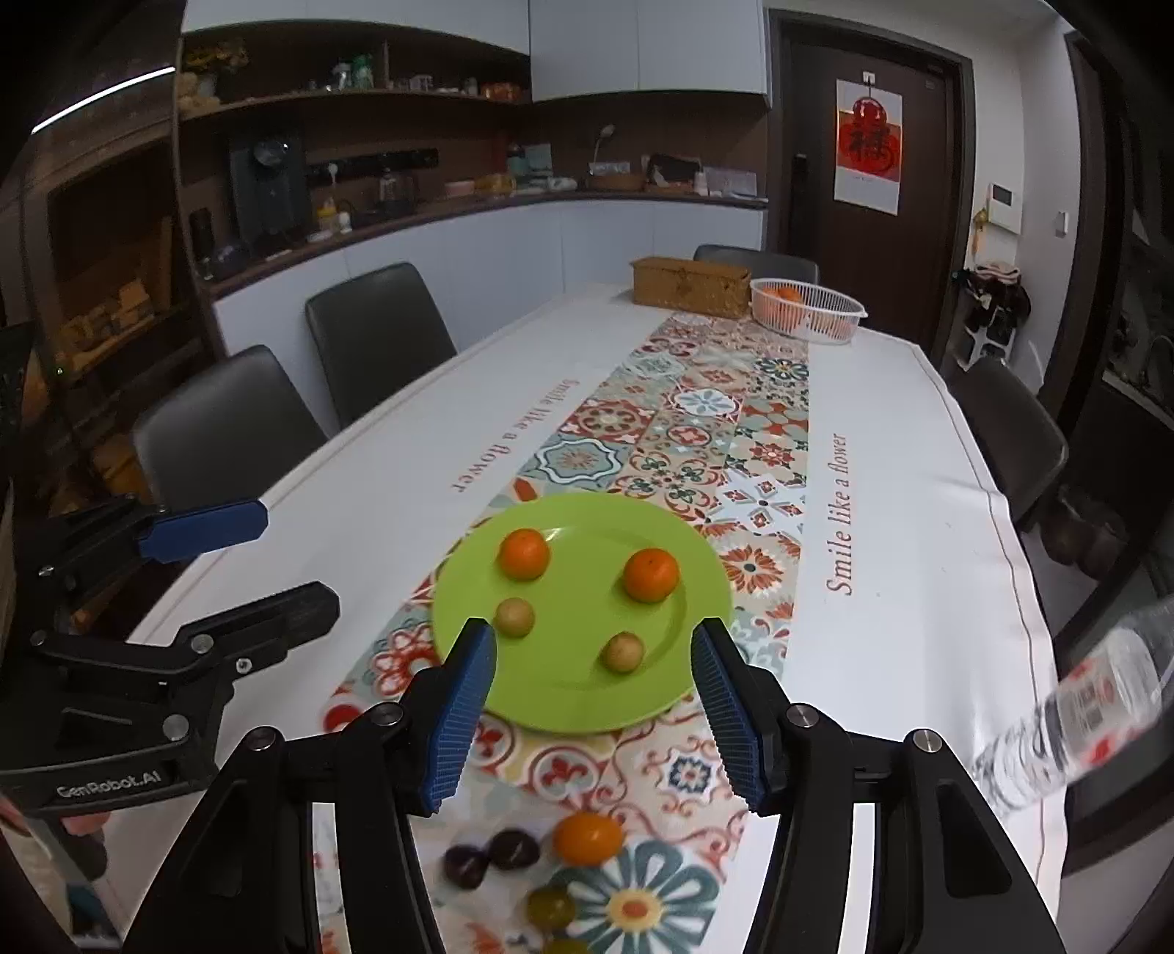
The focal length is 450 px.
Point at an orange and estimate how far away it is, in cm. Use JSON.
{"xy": [650, 571], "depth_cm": 31.7}
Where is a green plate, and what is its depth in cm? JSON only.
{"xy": [552, 684], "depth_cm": 27.7}
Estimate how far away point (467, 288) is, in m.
1.35
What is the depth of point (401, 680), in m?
0.28
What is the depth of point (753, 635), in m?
0.31
